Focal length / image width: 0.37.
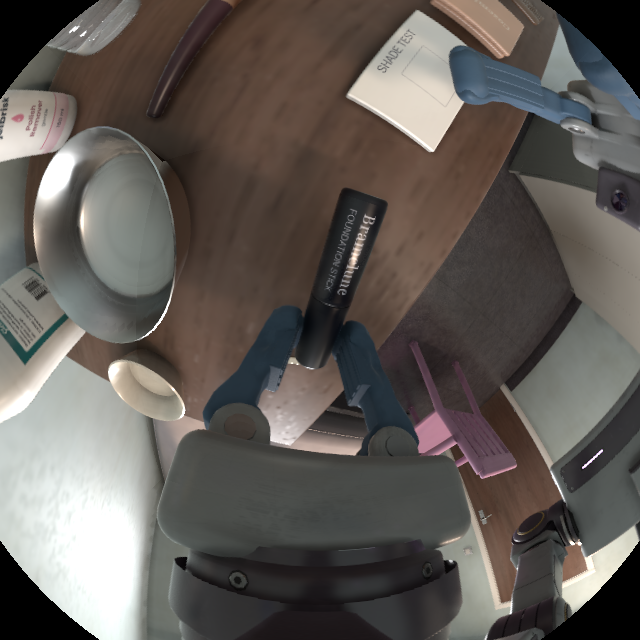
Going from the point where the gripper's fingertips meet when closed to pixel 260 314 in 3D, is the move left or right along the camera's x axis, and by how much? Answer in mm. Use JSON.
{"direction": "left", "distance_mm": 41}

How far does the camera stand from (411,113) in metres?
0.09

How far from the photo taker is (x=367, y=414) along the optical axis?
8.9 cm

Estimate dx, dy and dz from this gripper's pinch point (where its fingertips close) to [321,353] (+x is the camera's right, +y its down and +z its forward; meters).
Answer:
(0.002, 0.011, -0.008)

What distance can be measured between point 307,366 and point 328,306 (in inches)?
1.48

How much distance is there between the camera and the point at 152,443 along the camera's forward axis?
0.96 metres

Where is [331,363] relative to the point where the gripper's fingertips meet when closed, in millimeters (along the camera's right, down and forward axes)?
(10, 30, 67)

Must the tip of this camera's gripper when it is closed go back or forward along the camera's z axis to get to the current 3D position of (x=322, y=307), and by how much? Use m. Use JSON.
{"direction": "back", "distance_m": 0.023}

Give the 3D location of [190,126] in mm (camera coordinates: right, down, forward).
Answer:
(-74, -111, 87)

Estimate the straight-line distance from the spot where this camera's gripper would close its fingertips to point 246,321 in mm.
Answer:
65

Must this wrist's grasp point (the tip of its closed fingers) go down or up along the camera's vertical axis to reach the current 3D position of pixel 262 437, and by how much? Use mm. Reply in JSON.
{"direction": "down", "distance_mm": 27}

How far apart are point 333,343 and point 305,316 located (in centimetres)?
1.9

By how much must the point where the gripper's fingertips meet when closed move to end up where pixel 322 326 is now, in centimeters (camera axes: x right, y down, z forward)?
(0.2, -0.3, -1.8)

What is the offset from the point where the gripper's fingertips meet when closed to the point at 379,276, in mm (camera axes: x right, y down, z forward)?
(40, -35, 28)

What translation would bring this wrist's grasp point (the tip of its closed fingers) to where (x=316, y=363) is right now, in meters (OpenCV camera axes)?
(-0.001, 0.016, -0.005)

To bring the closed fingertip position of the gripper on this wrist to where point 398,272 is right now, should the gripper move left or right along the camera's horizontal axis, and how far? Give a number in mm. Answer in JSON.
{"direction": "right", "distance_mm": 54}

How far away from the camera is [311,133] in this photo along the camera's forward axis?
0.325 feet

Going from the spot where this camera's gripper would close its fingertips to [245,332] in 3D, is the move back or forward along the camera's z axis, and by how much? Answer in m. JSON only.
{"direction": "forward", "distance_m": 0.044}

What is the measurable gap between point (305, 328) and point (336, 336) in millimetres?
15

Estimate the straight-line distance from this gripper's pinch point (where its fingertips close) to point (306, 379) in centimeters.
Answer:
8.9
